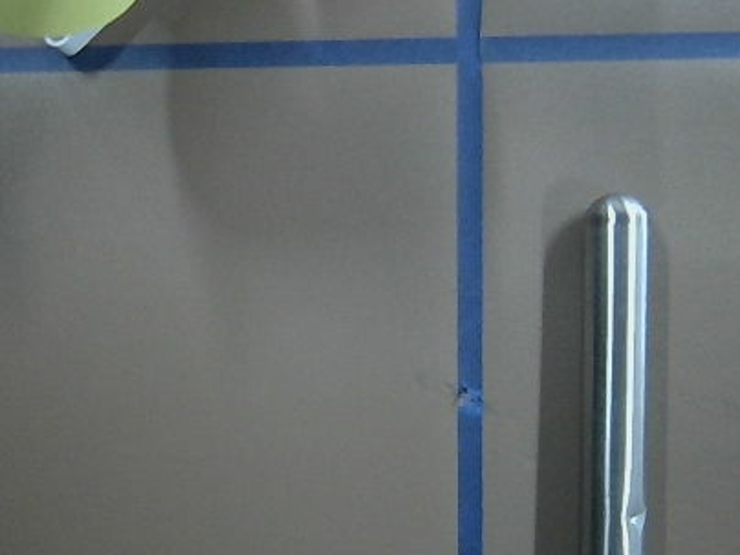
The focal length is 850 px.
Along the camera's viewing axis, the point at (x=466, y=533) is 13 in out.
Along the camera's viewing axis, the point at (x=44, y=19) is 9 in out.
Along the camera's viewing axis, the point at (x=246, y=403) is 13 in out.
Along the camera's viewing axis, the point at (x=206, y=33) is 13 in out.
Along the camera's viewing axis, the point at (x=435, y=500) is 13 in out.
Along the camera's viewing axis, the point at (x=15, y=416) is 13 in out.
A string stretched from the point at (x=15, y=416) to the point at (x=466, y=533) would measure 7 in.
